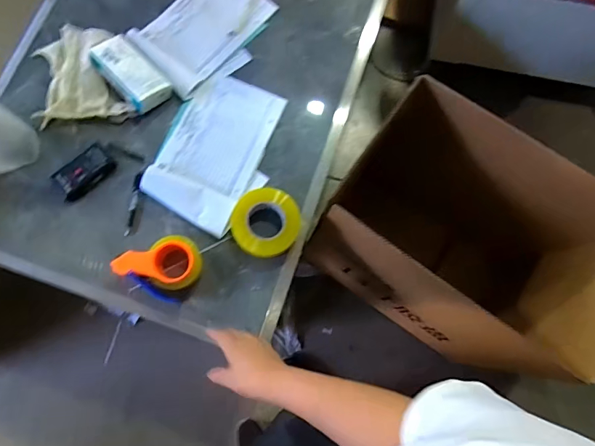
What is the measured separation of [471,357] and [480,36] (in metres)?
0.933

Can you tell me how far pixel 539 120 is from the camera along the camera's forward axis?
5.136 ft

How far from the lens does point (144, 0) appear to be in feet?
3.223

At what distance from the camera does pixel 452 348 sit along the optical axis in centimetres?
110.5

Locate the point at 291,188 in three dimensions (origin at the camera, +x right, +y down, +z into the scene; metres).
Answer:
(-0.015, -0.075, 0.882)

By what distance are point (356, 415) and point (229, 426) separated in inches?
32.54

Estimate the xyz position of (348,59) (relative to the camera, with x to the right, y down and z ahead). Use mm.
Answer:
(117, -385, 963)

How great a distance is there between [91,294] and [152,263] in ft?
0.555

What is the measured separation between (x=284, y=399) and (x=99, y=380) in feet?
3.207

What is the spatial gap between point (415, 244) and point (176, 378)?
88.6cm

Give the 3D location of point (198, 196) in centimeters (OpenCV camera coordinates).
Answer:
(-21.4, -5.7, 85.7)

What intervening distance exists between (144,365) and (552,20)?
59.41 inches

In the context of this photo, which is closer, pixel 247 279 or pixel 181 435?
pixel 247 279

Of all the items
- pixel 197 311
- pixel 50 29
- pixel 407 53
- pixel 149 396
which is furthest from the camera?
pixel 407 53

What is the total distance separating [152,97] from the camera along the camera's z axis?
0.869 m

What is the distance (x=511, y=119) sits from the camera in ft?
5.284

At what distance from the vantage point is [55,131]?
886 mm

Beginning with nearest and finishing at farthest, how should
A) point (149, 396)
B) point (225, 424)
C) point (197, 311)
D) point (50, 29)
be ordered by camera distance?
point (197, 311) < point (50, 29) < point (225, 424) < point (149, 396)

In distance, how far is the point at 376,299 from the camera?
45.06 inches

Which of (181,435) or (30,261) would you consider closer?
(30,261)

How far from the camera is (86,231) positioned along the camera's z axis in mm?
840

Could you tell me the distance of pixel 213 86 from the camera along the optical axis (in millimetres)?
935
